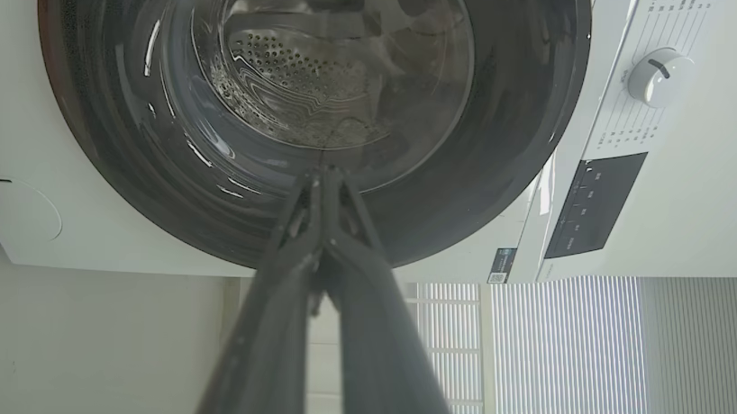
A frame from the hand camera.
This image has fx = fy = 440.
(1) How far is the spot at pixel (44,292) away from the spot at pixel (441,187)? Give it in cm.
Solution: Roughly 70.1 centimetres.
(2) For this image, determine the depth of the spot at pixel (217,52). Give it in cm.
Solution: Around 46.6 centimetres.
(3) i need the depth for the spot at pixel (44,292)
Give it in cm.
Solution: The spot at pixel (44,292) sits about 73.0 centimetres away.
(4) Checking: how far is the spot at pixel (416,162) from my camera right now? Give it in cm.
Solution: Depth: 50.2 centimetres.
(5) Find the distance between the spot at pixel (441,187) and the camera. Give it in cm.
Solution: 49.2 centimetres or so.
